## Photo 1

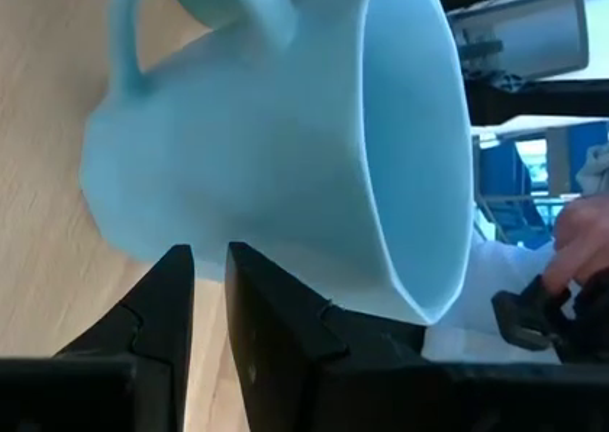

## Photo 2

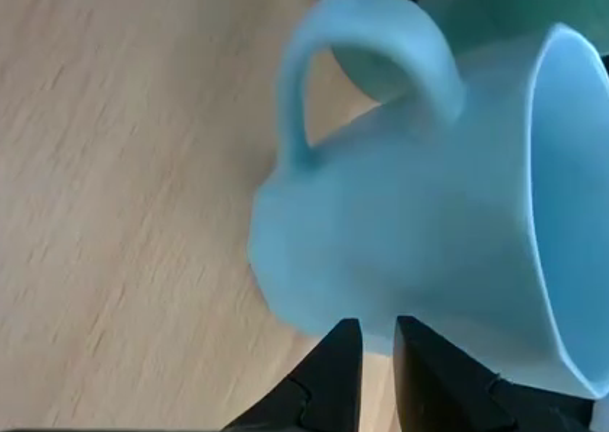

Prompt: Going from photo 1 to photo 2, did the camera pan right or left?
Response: Left

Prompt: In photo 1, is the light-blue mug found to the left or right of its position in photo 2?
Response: Left

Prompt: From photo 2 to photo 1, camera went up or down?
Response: Down

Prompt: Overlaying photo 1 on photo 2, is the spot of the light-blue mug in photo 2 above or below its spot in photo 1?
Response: Below

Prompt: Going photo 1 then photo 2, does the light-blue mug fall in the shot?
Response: Yes

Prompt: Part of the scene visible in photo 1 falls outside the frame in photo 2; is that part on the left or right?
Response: Right

